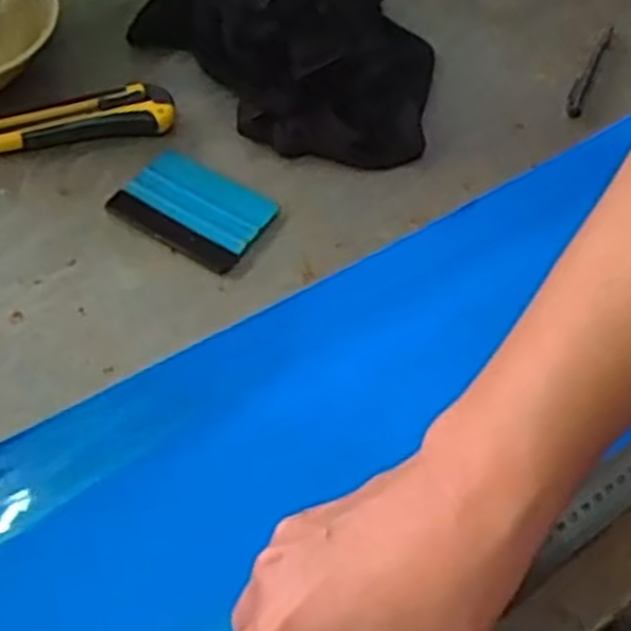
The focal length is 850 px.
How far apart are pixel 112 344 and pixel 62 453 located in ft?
0.251

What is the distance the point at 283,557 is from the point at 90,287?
0.258 metres

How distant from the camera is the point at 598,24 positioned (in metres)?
0.740

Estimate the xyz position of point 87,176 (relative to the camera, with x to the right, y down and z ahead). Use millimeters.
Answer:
(-159, -96, 581)

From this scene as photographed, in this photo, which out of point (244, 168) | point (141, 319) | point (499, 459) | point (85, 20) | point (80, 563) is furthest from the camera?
point (85, 20)

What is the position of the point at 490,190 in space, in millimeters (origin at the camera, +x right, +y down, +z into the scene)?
(124, -89, 608)

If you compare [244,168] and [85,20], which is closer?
[244,168]

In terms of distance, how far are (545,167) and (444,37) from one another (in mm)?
162

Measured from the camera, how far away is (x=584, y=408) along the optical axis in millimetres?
301

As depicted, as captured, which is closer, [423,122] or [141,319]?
[141,319]

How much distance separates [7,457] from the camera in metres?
0.446

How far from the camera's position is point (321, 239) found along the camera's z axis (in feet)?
1.885

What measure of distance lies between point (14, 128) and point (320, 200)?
0.220 m

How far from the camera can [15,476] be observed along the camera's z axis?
446mm

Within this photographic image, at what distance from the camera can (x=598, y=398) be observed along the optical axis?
0.302m

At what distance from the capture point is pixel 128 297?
20.80 inches

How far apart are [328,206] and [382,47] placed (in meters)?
0.154

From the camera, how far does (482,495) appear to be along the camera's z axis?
304 mm

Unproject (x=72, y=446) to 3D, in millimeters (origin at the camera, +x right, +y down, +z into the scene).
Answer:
(-132, 71, 459)

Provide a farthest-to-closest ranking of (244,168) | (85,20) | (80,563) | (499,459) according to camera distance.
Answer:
(85,20)
(244,168)
(80,563)
(499,459)

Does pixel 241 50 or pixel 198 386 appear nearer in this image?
pixel 198 386

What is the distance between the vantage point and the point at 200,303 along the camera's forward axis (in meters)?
0.535

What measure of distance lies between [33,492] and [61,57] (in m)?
0.376
